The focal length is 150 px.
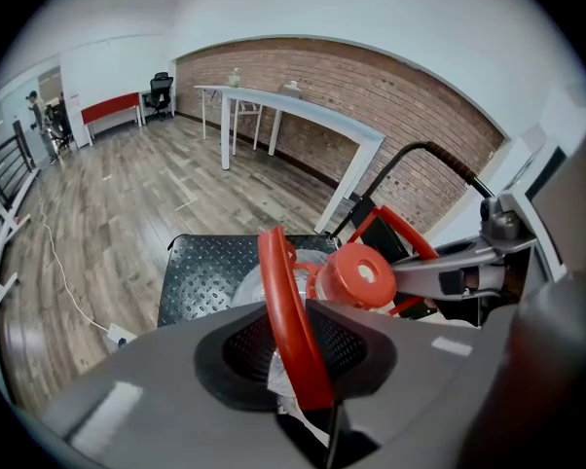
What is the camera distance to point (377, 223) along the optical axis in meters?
0.512

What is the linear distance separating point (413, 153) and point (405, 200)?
455 millimetres

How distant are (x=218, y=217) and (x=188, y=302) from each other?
62.0 centimetres

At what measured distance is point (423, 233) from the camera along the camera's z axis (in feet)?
4.056

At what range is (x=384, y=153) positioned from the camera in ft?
3.589

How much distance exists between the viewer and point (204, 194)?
3.369ft

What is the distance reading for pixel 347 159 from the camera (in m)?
1.321

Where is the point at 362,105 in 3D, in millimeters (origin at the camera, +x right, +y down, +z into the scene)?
(617, -1125, 949)

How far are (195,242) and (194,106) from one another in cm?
326.3

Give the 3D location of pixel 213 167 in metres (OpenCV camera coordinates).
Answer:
(-0.792, -0.663, 1.270)

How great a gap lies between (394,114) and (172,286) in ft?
6.019

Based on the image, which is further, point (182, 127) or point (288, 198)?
point (182, 127)

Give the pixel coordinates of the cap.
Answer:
(359,274)

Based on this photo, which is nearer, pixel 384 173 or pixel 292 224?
pixel 384 173

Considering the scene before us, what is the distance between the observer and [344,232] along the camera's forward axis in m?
1.184

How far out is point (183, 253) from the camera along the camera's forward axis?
55.8 cm

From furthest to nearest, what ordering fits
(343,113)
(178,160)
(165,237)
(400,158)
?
(178,160) > (343,113) > (165,237) > (400,158)

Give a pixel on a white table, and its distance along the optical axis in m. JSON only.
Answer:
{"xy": [309, 108], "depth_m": 0.592}

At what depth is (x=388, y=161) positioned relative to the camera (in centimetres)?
110.6
